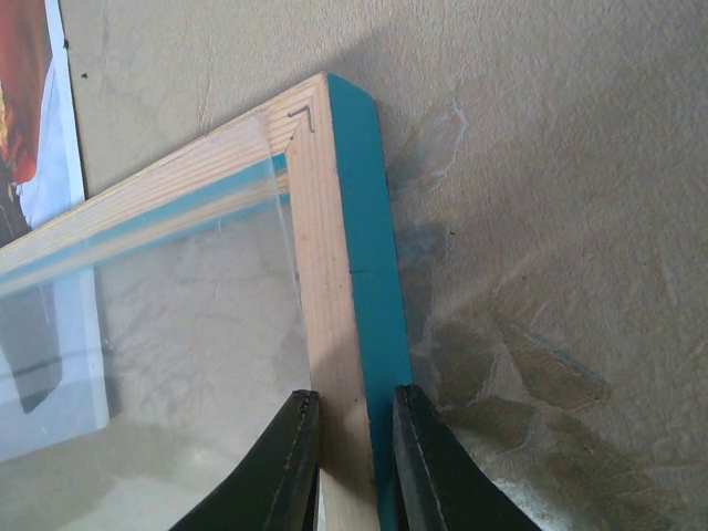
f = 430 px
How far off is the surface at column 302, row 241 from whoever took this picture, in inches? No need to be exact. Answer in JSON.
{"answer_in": 4}

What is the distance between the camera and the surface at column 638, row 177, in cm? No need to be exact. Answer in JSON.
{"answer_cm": 8}

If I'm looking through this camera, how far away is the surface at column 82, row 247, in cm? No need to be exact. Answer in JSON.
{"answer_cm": 18}

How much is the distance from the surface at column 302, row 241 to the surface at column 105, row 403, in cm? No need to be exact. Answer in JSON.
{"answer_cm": 16}

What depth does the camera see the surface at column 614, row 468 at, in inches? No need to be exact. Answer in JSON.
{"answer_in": 3}

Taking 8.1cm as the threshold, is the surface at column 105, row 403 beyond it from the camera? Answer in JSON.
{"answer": true}

